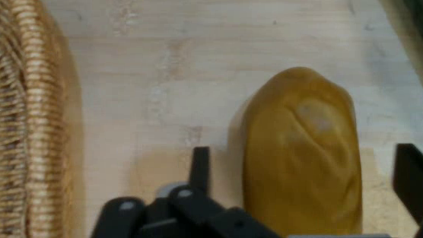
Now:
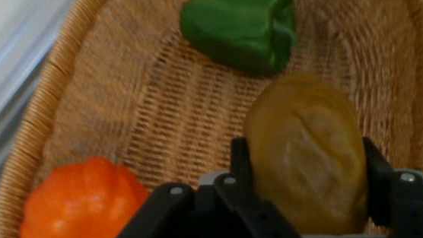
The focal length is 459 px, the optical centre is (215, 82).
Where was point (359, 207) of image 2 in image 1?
moved
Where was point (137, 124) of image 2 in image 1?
out of view
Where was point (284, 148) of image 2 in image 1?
moved
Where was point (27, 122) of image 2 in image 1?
out of view
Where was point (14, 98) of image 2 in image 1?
out of view
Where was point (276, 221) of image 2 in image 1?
on the gripper
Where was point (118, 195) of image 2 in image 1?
out of view
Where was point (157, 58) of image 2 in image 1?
out of view
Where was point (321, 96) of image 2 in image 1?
moved
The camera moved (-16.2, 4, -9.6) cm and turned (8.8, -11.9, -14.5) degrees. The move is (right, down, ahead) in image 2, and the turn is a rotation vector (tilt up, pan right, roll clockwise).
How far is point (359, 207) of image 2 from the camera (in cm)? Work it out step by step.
In image 1: it moved, so can't triangulate
Estimated depth ≈ 14.9 cm
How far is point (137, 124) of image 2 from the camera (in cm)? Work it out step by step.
In image 1: out of view, so can't triangulate
Estimated depth ≈ 38.1 cm
